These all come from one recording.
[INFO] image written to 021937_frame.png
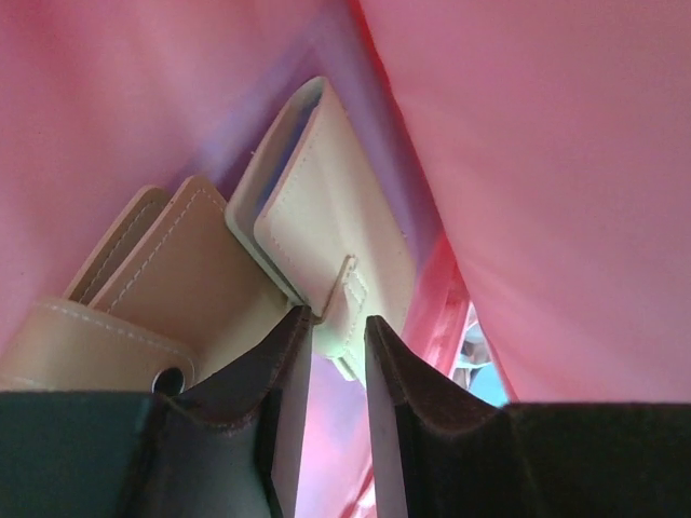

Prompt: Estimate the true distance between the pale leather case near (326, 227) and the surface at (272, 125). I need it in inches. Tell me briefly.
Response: Somewhere around 1.4 in.

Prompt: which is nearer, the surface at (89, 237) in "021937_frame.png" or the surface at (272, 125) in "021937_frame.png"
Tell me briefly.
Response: The surface at (89, 237) in "021937_frame.png", I think.

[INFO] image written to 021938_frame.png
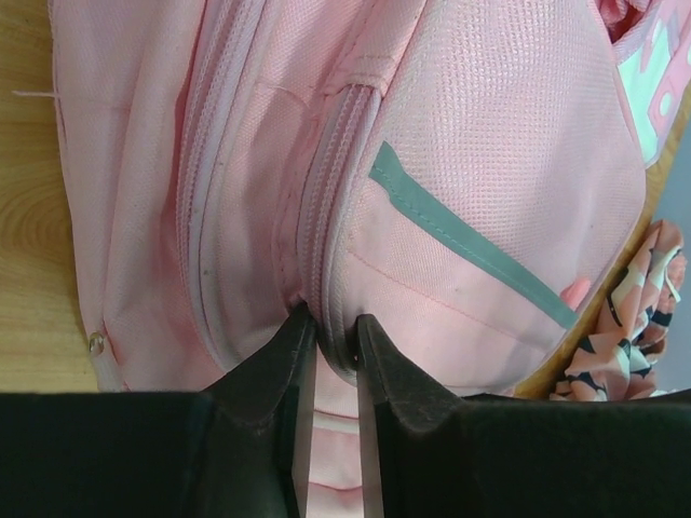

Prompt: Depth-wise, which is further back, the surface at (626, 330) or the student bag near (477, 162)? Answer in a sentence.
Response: The surface at (626, 330) is the farther one.

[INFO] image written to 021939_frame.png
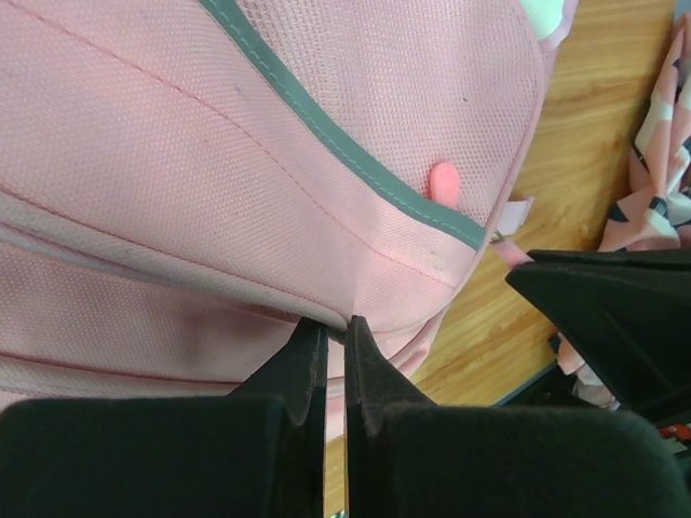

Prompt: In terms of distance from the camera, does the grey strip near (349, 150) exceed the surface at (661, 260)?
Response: no

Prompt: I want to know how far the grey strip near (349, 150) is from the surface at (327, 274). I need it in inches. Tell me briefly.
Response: About 1.6 in, straight-line.

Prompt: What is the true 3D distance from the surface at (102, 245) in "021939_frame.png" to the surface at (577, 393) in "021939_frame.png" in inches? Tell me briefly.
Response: roughly 20.1 in

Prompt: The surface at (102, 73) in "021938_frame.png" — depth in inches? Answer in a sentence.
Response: I'd say 4.2 in.

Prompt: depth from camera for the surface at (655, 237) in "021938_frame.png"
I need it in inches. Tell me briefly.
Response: Approximately 23.6 in.

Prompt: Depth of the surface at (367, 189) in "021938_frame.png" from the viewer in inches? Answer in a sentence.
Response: I'd say 4.8 in.

